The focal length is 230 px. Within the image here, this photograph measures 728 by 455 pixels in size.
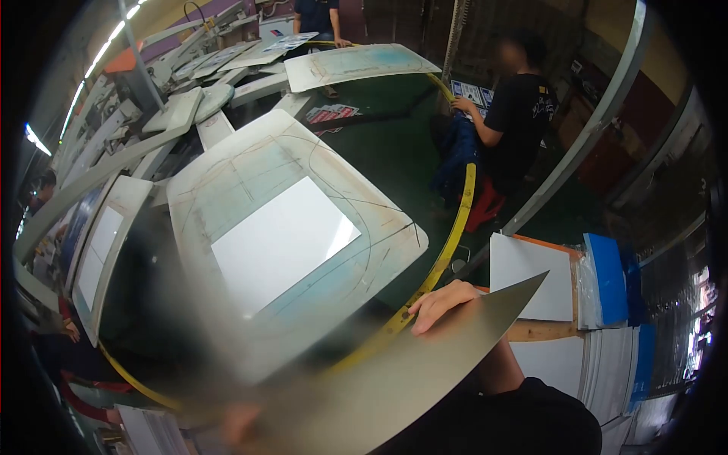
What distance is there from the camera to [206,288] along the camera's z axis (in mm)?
467

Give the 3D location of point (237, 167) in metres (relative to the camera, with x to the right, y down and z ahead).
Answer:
(-0.457, -0.224, 0.695)

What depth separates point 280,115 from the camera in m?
0.826

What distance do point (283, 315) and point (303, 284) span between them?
89 millimetres

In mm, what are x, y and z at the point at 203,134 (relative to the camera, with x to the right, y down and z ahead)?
(-808, -475, 852)

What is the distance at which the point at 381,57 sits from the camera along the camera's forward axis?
1120 millimetres

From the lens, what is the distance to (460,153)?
39.56 inches

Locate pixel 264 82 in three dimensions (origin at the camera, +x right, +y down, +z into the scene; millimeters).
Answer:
(-596, -855, 1037)

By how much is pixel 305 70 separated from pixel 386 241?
115.6 centimetres

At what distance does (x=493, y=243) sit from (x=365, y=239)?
0.414 m

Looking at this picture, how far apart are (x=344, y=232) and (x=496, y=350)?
42.7 cm

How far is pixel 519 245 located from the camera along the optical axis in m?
0.630

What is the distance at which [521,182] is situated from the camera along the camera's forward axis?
139.1 centimetres

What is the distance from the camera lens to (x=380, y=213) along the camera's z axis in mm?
600

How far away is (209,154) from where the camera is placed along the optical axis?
0.759 m

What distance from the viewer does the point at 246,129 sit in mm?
805

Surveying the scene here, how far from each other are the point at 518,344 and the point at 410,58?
4.982 feet
